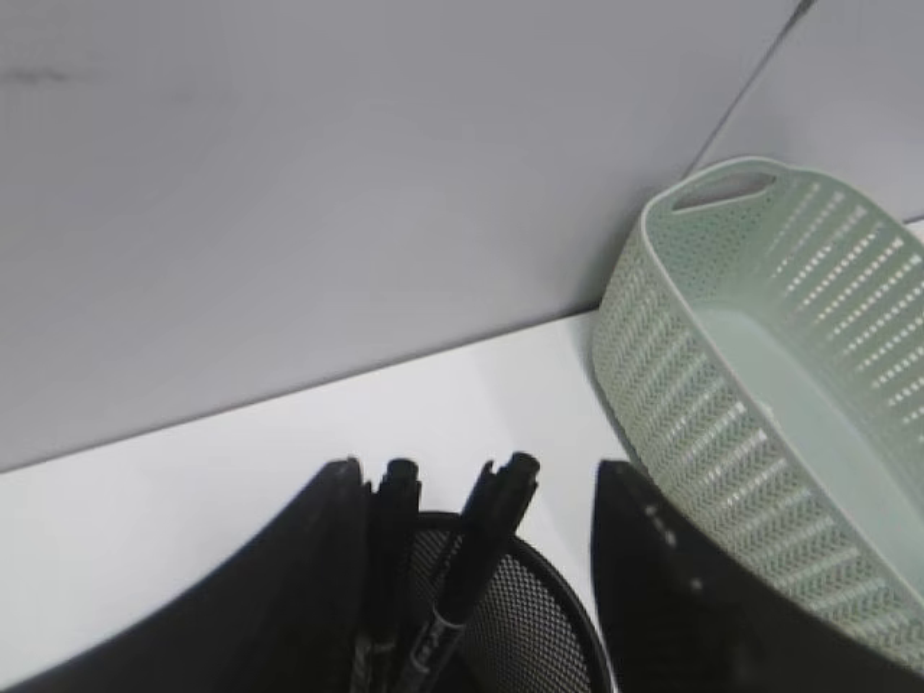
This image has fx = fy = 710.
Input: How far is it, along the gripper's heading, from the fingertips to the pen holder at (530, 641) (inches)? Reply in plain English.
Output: Approx. 1.6 in.
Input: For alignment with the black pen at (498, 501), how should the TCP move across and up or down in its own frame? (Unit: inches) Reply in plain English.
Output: It's 0.2 in to the right and 1.1 in down in the gripper's frame.
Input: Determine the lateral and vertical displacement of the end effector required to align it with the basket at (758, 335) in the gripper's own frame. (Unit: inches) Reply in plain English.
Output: To center the basket at (758, 335) on the tool axis, the gripper moves 6.3 in to the right and 3.0 in down.
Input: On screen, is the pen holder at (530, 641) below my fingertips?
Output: Yes.
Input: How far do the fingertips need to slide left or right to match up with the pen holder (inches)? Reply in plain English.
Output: Maybe 0.6 in to the right.
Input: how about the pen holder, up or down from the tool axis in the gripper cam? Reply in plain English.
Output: In the picture, down.
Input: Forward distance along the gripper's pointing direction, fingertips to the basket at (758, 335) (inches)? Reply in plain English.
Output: 10.5 in ahead.
